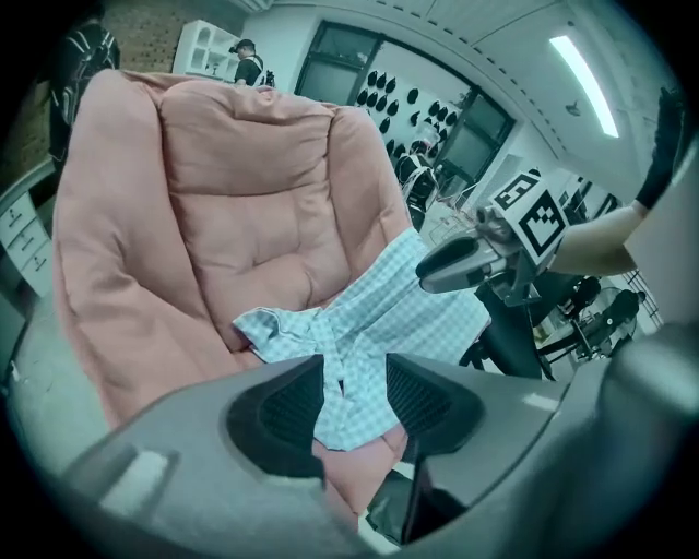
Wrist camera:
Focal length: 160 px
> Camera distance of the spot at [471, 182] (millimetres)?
2419 mm
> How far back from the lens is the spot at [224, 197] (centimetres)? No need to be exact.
22 cm
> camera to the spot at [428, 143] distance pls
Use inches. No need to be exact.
68 in
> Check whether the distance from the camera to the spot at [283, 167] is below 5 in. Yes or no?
no
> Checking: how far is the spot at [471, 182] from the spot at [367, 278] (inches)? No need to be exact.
134 in
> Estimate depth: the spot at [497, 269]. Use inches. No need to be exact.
6 in
